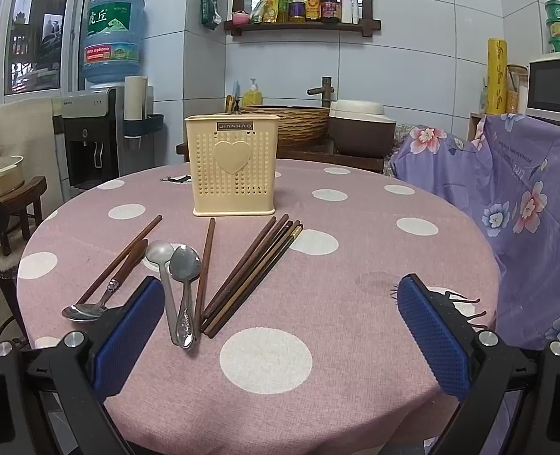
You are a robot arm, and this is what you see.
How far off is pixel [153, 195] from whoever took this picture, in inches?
21.1 in

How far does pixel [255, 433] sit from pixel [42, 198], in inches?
49.5 in

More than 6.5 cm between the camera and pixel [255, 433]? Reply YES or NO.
YES

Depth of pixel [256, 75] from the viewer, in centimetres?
131.7 cm

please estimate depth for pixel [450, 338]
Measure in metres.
0.072 m

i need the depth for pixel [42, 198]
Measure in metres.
0.913 m

